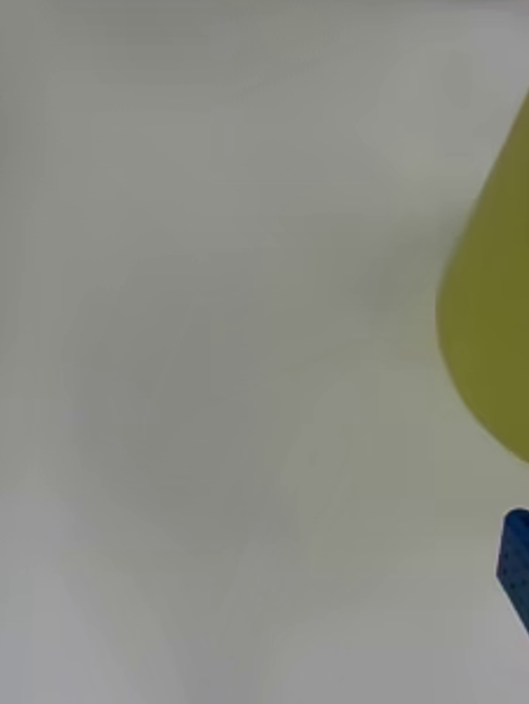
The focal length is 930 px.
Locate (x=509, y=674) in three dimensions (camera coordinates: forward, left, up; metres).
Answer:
(0.434, -0.108, -0.143)

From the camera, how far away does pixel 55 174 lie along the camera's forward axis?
19.31 inches

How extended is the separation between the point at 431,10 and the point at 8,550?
1.353ft

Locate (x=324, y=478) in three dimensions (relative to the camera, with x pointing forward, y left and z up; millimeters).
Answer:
(454, -28, -60)

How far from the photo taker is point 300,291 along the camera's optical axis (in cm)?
49.1

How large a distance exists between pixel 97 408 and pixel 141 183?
131mm

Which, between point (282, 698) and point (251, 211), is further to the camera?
point (251, 211)

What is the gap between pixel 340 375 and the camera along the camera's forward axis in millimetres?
476

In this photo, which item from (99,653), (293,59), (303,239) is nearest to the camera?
(99,653)

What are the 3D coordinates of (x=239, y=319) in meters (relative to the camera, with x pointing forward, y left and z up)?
(0.478, 0.013, 0.017)

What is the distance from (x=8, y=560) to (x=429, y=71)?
14.64 inches

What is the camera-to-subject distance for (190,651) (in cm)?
41.3

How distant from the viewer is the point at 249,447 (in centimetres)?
45.3

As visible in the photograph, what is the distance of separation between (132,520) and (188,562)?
3.2cm

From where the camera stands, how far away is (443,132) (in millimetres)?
545

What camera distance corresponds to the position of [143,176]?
0.500 meters

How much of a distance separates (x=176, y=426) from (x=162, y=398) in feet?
0.051

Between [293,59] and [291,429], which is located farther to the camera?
[293,59]

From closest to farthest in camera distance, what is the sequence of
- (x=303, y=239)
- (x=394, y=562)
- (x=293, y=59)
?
(x=394, y=562) < (x=303, y=239) < (x=293, y=59)

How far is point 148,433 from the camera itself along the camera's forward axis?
0.447 metres

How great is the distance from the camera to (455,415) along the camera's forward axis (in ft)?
1.568

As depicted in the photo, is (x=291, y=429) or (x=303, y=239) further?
(x=303, y=239)

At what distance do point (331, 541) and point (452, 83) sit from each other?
28.8cm
